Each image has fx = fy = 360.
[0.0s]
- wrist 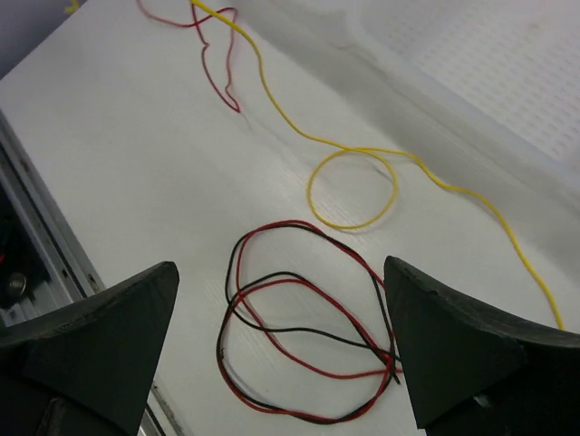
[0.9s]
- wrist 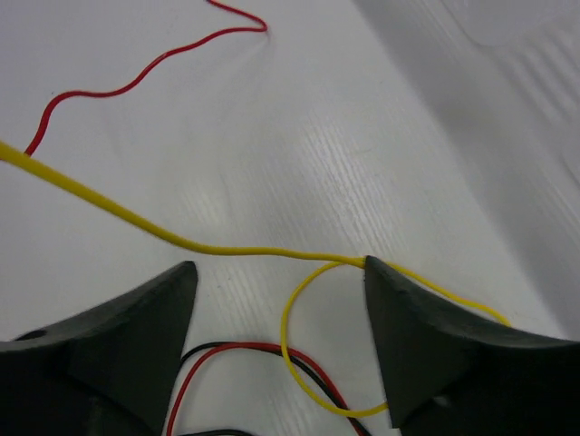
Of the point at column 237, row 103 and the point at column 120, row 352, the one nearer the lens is the point at column 120, row 352.
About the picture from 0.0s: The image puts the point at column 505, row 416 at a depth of 7cm.
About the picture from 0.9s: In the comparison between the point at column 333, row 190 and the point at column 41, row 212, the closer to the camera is the point at column 333, row 190.
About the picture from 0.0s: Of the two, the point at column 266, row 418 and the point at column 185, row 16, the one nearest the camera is the point at column 266, row 418.
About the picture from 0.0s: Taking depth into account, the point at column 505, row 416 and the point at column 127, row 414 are 10cm apart.
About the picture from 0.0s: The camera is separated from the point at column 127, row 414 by 10cm.
